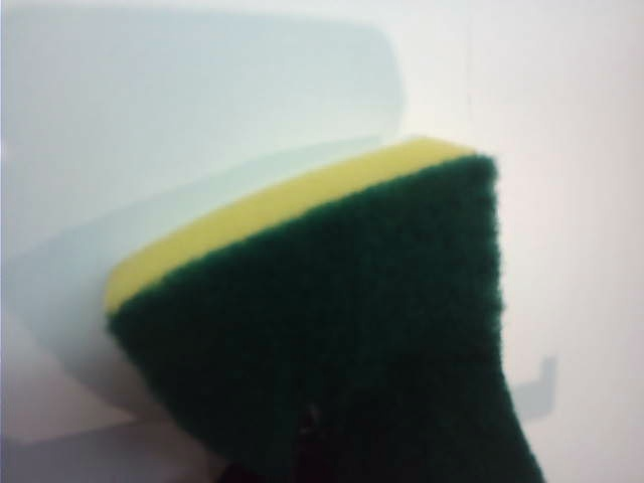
Question: Depth estimate for the point at x=520, y=310, please.
Answer: 13.0 centimeters

Question: From where the camera is, is the point at x=417, y=85 the more distant one compared to the point at x=606, y=164?
Answer: Nope

Question: How much is the distance from the point at x=520, y=310 to the point at x=541, y=82?
Answer: 6.3 centimeters

Question: Which one's further back, the point at x=541, y=82 or the point at x=149, y=230?
Answer: The point at x=541, y=82

Question: Which one is more in the foreground, the point at x=518, y=160 or the point at x=445, y=176?
Answer: The point at x=445, y=176

Question: How long would a straight line from the point at x=445, y=176 to the point at x=518, y=160 be?
Answer: 4.6 centimeters

Question: How far is the point at x=606, y=164 to the point at x=149, y=230?
Answer: 12.6 centimeters

